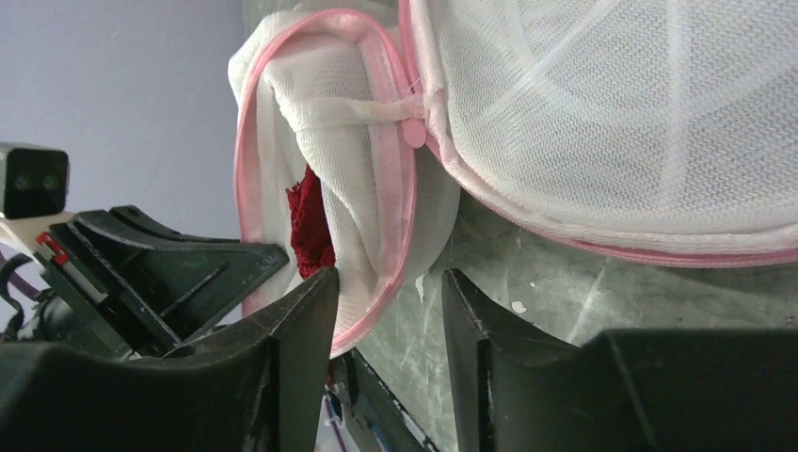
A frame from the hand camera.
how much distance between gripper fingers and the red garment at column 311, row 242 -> 4.9 centimetres
